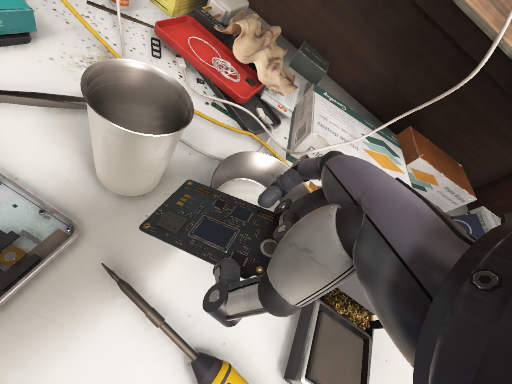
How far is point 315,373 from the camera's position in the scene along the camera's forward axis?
196 mm

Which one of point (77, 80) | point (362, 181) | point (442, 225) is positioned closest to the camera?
point (442, 225)

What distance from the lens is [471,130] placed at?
1.759 ft

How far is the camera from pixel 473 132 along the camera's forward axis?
21.15 inches

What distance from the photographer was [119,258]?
187mm

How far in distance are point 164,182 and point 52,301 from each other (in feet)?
0.395

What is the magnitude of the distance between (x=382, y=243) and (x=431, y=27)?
58.6 centimetres

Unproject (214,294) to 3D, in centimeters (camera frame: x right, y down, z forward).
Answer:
(-1.8, 4.5, 10.8)

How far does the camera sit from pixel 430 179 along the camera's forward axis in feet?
1.379

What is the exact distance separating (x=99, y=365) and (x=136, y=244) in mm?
80

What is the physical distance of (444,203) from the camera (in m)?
0.453

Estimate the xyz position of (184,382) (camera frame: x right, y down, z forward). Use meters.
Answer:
(-0.050, 0.133, 0.169)

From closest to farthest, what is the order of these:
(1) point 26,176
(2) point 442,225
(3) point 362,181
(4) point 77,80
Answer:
1. (2) point 442,225
2. (3) point 362,181
3. (1) point 26,176
4. (4) point 77,80

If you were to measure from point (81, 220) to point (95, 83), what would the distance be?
0.102 meters

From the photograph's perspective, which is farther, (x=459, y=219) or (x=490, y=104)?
(x=490, y=104)

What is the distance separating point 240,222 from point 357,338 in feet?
0.581

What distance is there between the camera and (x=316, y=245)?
78mm

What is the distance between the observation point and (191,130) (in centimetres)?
28.6

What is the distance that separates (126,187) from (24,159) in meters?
0.078

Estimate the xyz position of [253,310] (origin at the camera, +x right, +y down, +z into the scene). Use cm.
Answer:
(-0.1, 4.8, 9.8)

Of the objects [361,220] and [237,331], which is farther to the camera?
[237,331]

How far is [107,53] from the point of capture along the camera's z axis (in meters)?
0.281

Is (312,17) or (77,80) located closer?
(77,80)
